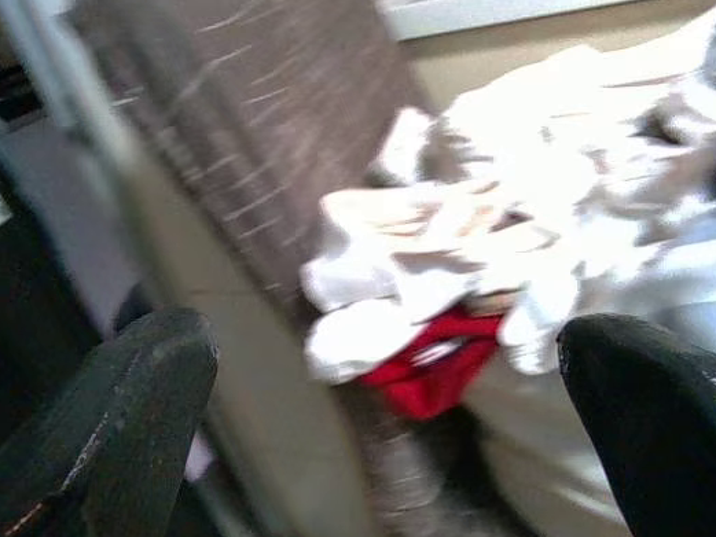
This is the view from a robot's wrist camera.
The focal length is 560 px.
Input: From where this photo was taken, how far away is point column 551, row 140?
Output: 41.4 centimetres.
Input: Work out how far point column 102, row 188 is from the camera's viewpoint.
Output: 61.1 centimetres.
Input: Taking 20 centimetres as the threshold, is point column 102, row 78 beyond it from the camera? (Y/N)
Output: Y.
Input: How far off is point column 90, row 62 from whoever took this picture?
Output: 34.0 centimetres.
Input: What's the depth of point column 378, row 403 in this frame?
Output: 42.5 centimetres.
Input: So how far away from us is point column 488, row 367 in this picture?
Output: 37.5 centimetres.
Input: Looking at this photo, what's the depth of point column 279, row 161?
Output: 38.8 centimetres.
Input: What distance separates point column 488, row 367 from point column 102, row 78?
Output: 31.1 centimetres.
